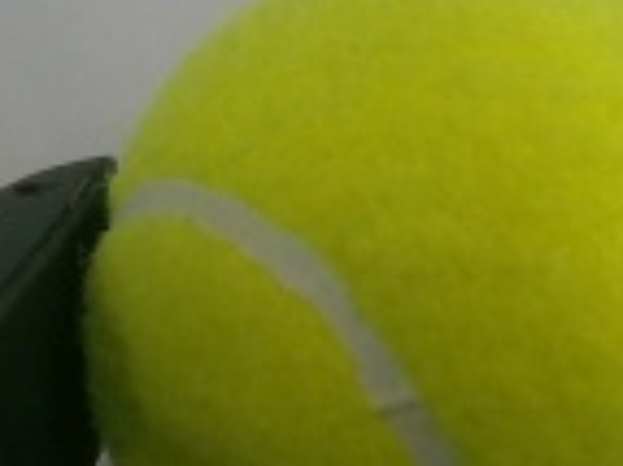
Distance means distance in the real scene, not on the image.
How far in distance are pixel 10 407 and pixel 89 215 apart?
2.4 centimetres

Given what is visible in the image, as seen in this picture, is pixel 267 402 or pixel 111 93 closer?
pixel 267 402

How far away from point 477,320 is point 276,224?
1.7cm

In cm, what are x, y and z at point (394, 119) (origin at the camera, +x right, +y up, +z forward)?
(0.6, 0.9, 7.2)

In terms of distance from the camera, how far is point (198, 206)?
0.254ft

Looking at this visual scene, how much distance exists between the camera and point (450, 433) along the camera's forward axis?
6.9cm

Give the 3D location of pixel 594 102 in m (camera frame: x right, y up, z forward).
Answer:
(0.022, 0.010, 0.071)

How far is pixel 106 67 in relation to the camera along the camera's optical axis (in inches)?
5.58

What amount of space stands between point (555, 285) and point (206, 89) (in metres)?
0.034

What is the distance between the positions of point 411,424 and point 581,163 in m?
0.023

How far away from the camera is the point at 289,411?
2.86 inches

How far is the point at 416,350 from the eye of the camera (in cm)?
6.9

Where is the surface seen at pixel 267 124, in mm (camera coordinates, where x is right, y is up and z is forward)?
(-3, 9, 76)

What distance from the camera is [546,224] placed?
68 mm

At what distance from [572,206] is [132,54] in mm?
89

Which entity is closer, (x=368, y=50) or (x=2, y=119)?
(x=368, y=50)

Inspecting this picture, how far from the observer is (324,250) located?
71mm

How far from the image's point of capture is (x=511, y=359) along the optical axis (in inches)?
2.65

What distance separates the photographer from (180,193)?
0.079 metres
